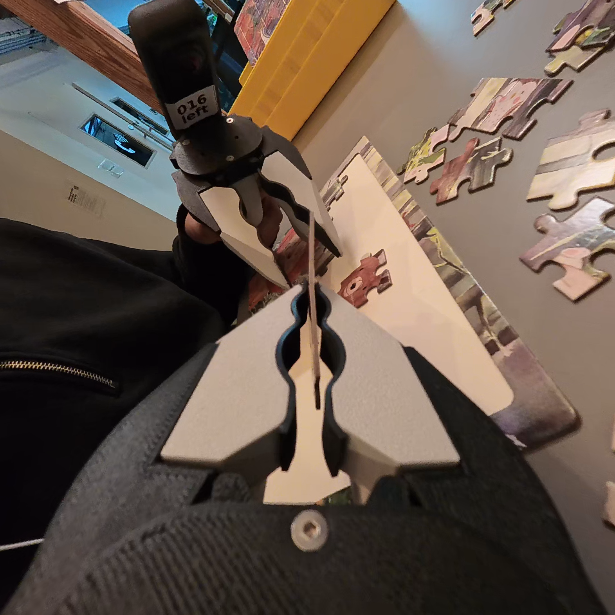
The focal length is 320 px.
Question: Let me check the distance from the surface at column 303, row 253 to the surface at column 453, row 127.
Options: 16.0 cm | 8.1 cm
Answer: 16.0 cm

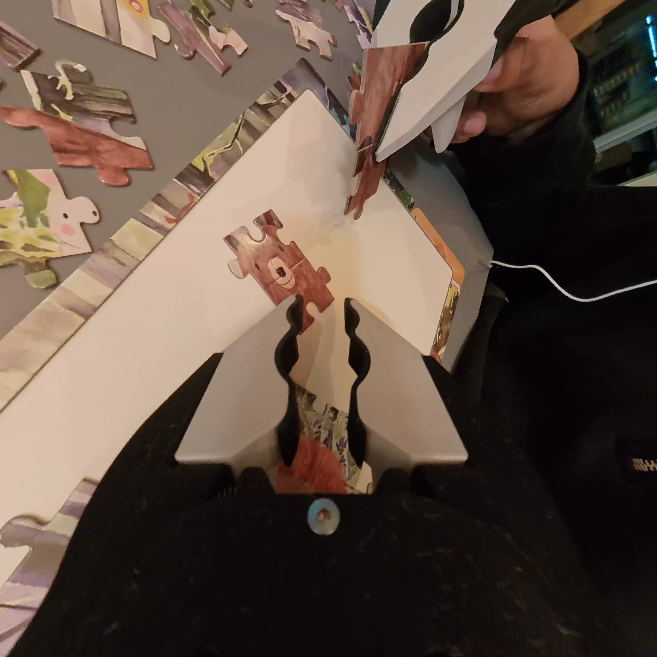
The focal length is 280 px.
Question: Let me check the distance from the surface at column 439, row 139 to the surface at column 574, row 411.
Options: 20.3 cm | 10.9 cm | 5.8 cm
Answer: 20.3 cm

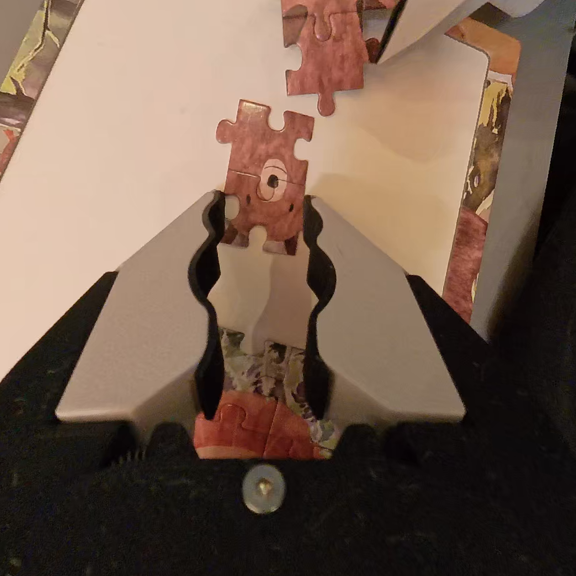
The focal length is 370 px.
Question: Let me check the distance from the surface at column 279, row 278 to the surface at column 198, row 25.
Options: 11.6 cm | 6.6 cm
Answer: 11.6 cm

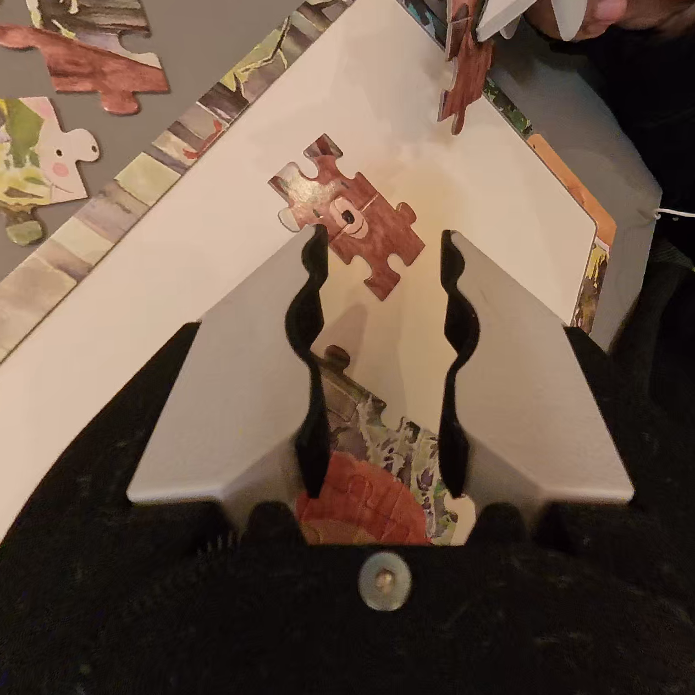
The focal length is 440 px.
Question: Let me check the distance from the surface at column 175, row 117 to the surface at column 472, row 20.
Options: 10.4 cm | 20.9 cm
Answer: 10.4 cm

